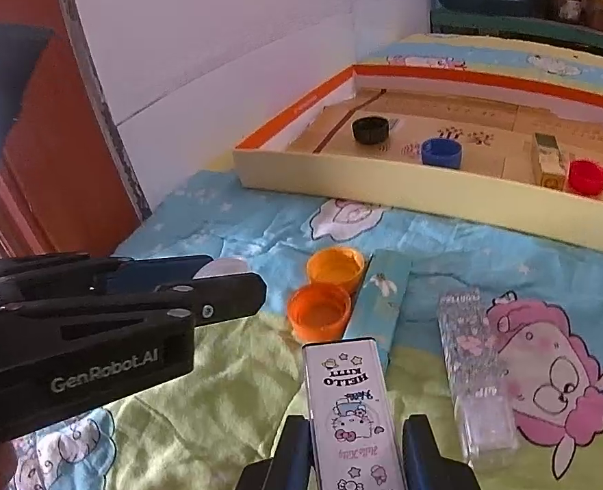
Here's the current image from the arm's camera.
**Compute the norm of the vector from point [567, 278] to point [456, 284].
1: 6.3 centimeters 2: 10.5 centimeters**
1

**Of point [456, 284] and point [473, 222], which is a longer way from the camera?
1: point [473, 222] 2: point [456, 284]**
1

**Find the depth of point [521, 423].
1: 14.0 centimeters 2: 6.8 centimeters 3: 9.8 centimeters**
1

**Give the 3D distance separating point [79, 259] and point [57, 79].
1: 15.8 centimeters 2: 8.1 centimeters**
1

